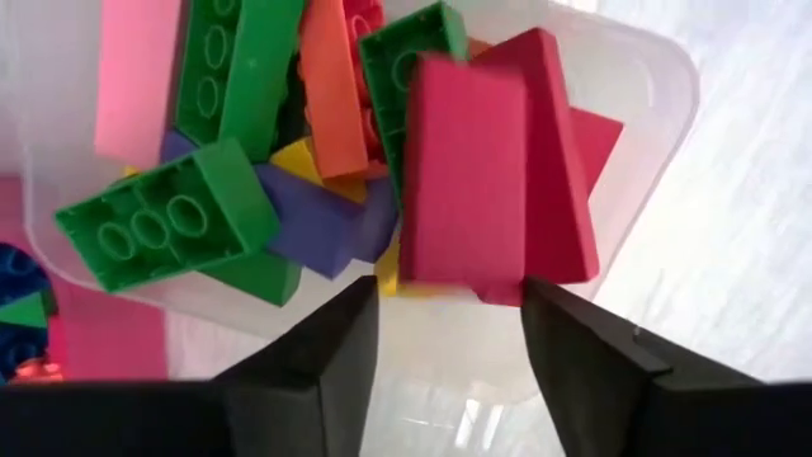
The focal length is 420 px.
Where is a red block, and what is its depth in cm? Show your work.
Position in the image: (466, 146)
Edge pixels: (461, 284), (471, 67)
Size in pixels = sqrt((471 - 461)^2 + (284 - 67)^2) = 217 px
Real size ≈ 5.4 cm
Distance from the camera = focal length * real size / size in pixels = 420 * 5.4 / 217 = 10.5 cm
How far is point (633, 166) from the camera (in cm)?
18.2
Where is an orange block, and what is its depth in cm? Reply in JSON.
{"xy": [336, 24], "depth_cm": 12.4}
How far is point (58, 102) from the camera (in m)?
0.188
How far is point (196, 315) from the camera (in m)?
0.225
